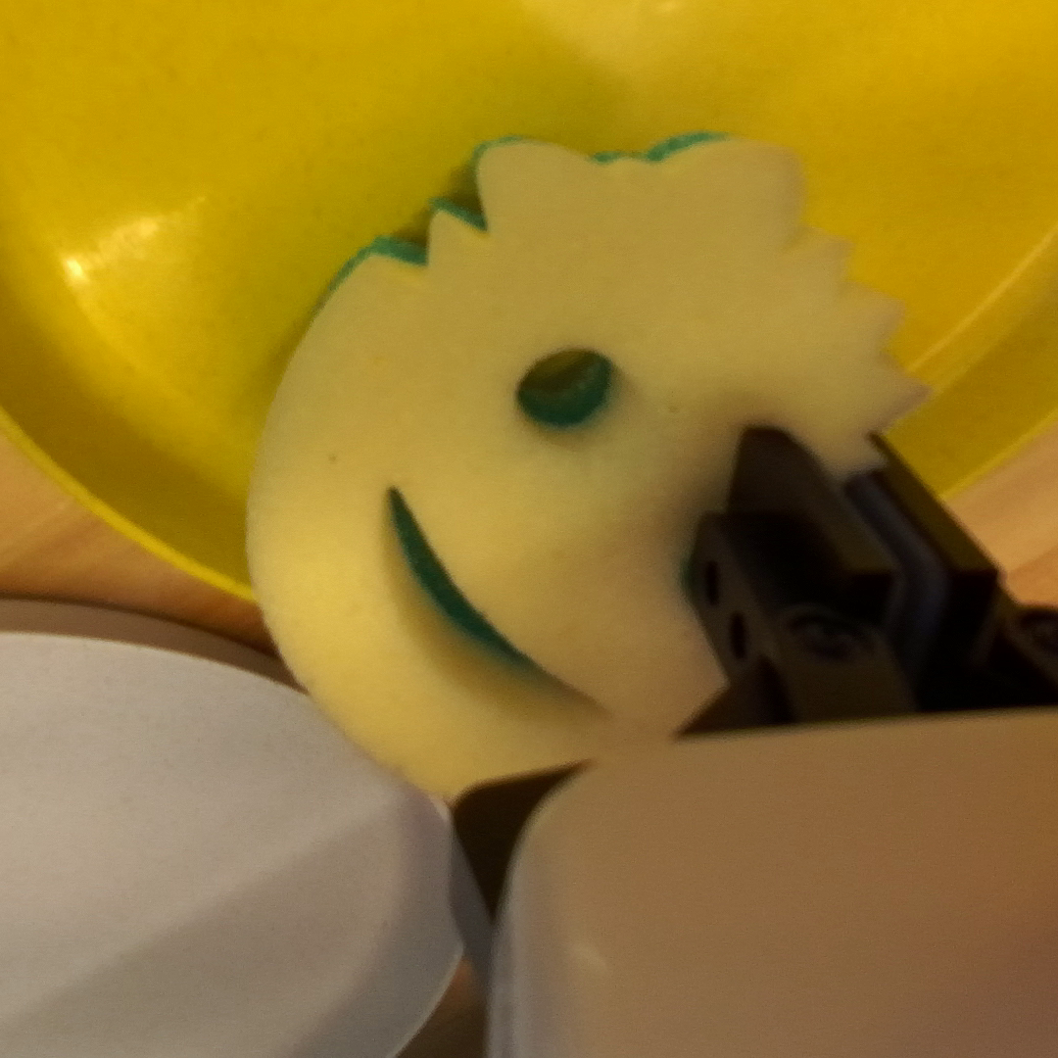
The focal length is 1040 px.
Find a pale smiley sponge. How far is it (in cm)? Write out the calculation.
Pixel: (431, 648)
Endpoints: (354, 738), (763, 144)
Span in pixels = √((763 - 354)² + (738 - 144)²) = 721 px
Real span ≈ 10.3 cm
Distance = focal length × real span / span in pixels = 1040 × 10.3 / 721 = 14.9 cm
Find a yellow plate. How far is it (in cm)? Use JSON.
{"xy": [124, 167], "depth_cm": 16.2}
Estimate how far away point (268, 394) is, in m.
0.192
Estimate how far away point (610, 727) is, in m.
0.165
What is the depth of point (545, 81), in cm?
17.0
